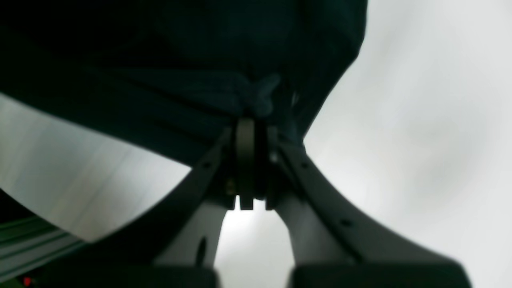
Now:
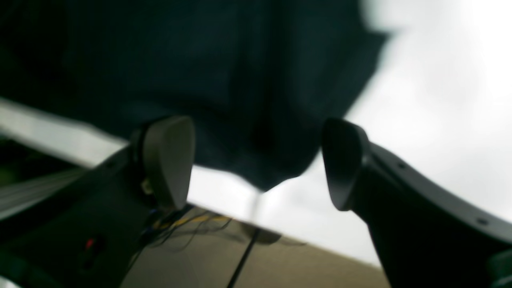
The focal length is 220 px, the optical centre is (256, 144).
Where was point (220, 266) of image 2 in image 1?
out of view
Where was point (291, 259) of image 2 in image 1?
out of view
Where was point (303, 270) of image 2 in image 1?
out of view
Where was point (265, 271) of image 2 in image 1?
out of view
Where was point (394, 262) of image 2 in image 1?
on the gripper
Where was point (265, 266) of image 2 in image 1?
out of view
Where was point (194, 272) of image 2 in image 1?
out of view
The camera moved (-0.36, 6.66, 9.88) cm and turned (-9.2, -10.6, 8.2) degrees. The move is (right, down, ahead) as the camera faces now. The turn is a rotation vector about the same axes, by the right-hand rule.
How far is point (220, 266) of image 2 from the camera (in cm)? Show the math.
Same point in image 1: out of view, so can't triangulate
Depth by eye ≈ 111.2 cm
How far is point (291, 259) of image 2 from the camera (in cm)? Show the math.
Same point in image 1: out of view, so can't triangulate
Depth by eye ≈ 99.6 cm
